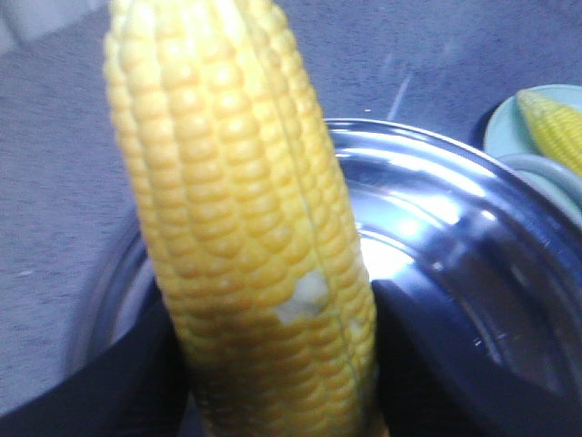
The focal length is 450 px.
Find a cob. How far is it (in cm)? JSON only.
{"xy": [247, 223], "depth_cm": 8.2}
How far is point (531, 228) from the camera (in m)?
0.224
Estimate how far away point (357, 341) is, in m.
0.095
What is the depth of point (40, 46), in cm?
39.6
